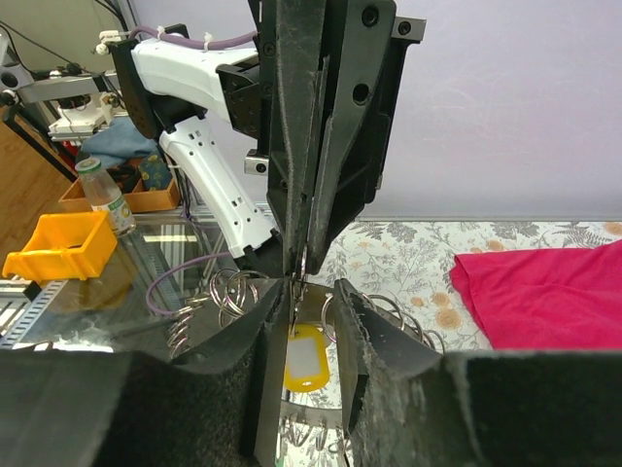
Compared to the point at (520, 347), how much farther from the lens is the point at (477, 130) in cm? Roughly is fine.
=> about 19 cm
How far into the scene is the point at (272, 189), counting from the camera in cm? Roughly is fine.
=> about 21 cm
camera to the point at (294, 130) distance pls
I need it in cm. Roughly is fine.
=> about 16 cm
